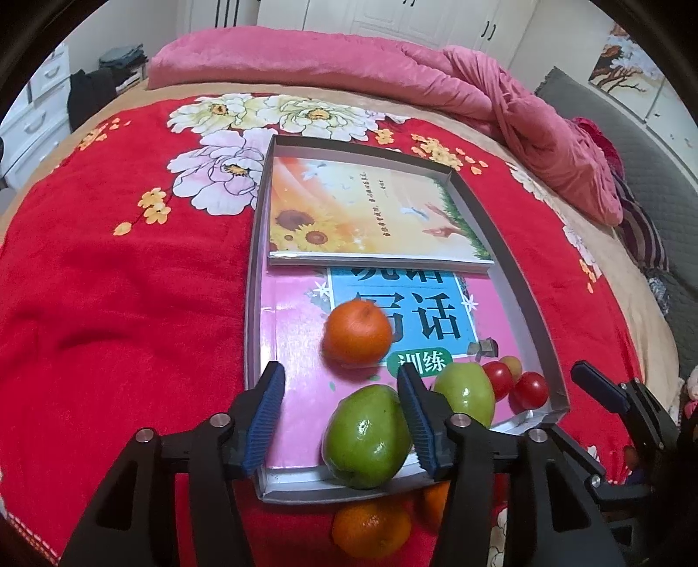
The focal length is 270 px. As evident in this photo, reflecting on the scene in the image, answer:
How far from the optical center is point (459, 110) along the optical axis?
0.55 m

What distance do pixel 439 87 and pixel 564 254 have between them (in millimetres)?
514

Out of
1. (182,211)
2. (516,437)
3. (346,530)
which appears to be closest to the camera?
(516,437)

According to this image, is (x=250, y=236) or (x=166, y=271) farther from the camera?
(x=250, y=236)

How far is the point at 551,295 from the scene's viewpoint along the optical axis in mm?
251

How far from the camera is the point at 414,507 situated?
12.4 cm

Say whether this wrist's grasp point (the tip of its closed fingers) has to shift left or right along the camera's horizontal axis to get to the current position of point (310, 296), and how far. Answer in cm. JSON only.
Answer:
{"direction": "left", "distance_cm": 2.2}

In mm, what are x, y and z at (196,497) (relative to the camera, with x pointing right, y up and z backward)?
(-36, -49, -45)

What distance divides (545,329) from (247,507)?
250 mm

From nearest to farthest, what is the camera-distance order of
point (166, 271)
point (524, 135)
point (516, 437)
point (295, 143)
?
point (516, 437)
point (166, 271)
point (295, 143)
point (524, 135)

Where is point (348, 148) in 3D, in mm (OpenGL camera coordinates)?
(5, 166, -264)

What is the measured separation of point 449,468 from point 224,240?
193 mm

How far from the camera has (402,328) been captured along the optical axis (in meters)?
0.18

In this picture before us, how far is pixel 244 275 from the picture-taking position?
0.576ft

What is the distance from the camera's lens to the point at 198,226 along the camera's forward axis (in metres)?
0.18

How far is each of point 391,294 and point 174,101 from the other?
0.45 meters

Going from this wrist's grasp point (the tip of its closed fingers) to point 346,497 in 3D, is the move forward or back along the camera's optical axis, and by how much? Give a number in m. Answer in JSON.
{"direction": "back", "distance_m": 0.036}

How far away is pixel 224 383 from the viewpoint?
139 mm

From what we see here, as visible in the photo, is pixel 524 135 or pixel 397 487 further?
pixel 524 135

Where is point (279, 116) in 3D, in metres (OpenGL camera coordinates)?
(-0.090, 0.256, -0.307)

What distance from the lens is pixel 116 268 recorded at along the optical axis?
14.6 cm

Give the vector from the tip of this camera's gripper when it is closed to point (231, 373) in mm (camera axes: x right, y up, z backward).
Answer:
(-65, -9, -13)

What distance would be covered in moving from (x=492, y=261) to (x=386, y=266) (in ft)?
0.37

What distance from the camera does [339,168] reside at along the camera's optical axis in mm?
259

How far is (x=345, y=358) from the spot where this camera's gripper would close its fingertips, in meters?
0.01

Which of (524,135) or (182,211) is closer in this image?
(182,211)

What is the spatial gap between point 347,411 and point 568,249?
42.8 centimetres
